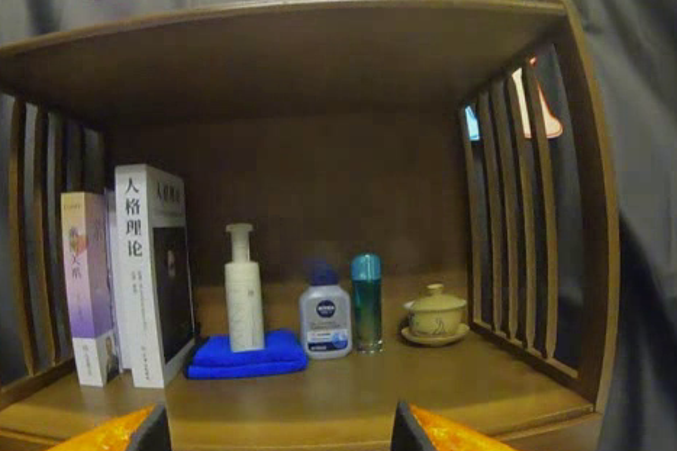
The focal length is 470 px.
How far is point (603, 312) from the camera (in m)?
0.31
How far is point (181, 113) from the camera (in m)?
0.60
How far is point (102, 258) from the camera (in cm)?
47.7
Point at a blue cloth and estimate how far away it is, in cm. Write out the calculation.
Location: (218, 363)
Endpoints: (192, 360), (303, 349)
Size in the image = √((303 - 192)² + (360 - 349)²) = 112 px
Actual size ≈ 12.4 cm
Distance = focal length · actual size / size in the image = 470 · 12.4 / 112 = 52.0 cm
